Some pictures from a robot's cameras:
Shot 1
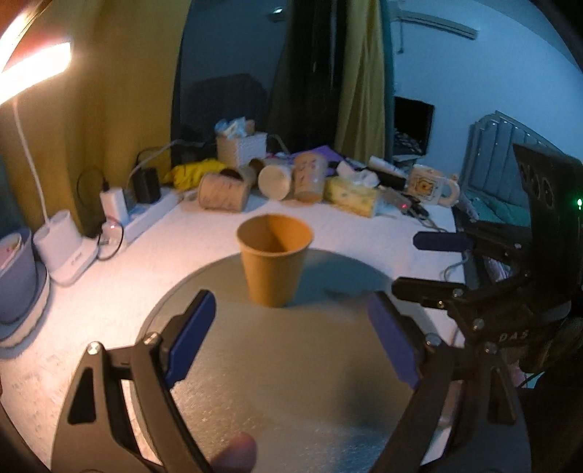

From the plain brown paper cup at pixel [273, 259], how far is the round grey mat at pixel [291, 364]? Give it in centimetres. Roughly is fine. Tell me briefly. Somewhere around 10 cm.
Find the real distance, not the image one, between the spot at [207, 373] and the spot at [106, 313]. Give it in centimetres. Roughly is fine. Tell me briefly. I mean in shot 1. Estimated: 15 cm.
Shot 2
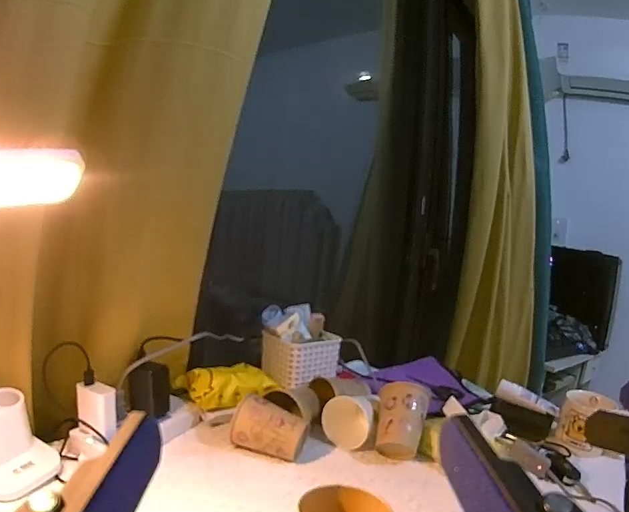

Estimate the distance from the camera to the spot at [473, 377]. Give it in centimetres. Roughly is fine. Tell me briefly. It's roughly 117 cm from the lens.
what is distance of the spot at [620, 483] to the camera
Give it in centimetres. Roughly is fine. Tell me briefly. It's about 39 cm away.
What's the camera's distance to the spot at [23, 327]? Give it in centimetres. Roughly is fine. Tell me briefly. 35 cm or so.
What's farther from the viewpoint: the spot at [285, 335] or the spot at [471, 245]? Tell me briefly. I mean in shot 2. Probably the spot at [471, 245].
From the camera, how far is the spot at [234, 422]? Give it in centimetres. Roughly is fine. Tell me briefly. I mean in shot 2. Around 45 cm.
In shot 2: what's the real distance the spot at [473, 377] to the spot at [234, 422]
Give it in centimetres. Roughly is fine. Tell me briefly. Estimated: 96 cm.
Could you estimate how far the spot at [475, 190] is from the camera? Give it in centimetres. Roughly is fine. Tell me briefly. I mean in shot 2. Approximately 119 cm.
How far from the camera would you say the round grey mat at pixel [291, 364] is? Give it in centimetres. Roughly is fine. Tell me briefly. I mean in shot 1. 17 cm.
